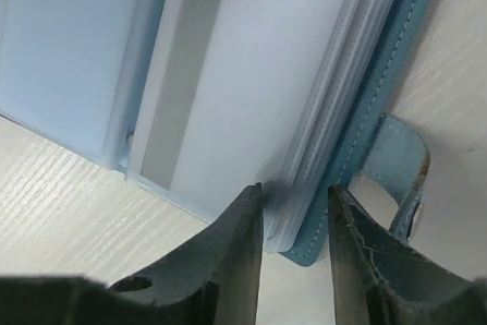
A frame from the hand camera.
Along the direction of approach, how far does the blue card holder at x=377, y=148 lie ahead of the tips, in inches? 0.4 inches forward.
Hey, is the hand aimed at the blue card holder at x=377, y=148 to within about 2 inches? yes
